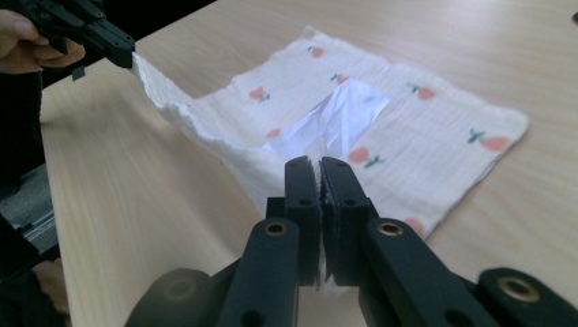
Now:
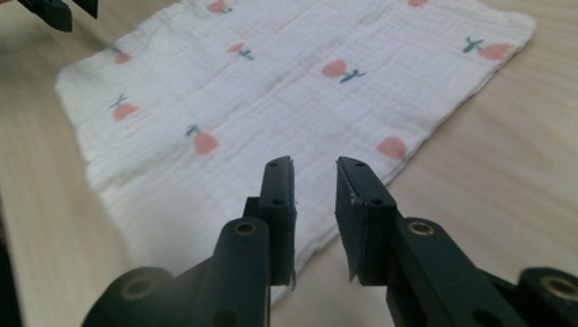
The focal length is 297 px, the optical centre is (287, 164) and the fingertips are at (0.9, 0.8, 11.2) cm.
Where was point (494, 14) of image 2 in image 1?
[492, 109]
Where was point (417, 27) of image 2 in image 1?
[428, 119]
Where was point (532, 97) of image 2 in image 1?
[527, 185]
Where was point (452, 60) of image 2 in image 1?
[459, 150]
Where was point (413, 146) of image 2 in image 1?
[429, 227]
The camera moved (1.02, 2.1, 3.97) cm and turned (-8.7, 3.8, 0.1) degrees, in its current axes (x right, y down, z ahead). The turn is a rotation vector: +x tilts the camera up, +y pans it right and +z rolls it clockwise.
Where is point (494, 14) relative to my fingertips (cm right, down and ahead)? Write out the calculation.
Same point in image 1: (492, 109)
Lens distortion: small
Without the rotation = (492, 109) rotated by (8.7, -3.8, -0.1) degrees = (471, 64)
Shift in y = 64 - 14 = 50 px
Pixels from centre = 64 - 164 = -100 px
Depth = (focal length · move down - pixels from centre · move ahead) / shift = (297 · 2.1 - (-100) · 3.97) / 50 = (623.7 - (-397)) / 50 = 1020.7 / 50 = 20.4 cm
Right of the camera ≈ 14.4 cm
Down from the camera ≈ -10.4 cm
From the fingertips = (right, down, depth) - fingertips = (14.4, -10.4, 20.4) - (0.9, 0.8, 11.2) = (13.5, -11.2, 9.2) cm
Is that point where the fingertips would close? no
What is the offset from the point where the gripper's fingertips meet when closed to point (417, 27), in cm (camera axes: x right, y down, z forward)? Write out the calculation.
Same point in image 1: (428, 119)
Lens distortion: small
Without the rotation = (428, 119) rotated by (8.7, -3.8, -0.1) degrees = (409, 73)
Shift in y = 73 - 27 = 46 px
Pixels from centre = 73 - 164 = -91 px
Depth = (focal length · move down - pixels from centre · move ahead) / shift = (297 · 2.1 - (-91) · 3.97) / 46 = (623.7 - (-361.27)) / 46 = 984.97 / 46 = 21.4 cm
Right of the camera = (x - centre x) · depth / focal length = (417 - 287) · 21.4 / 297 = 9.4 cm
Down from the camera = (y - centre y) · depth / focal length = (27 - 164) · 21.4 / 297 = -9.9 cm
From the fingertips = (right, down, depth) - fingertips = (9.4, -9.9, 21.4) - (0.9, 0.8, 11.2) = (8.5, -10.7, 10.2) cm
Is that point where the fingertips would close? no
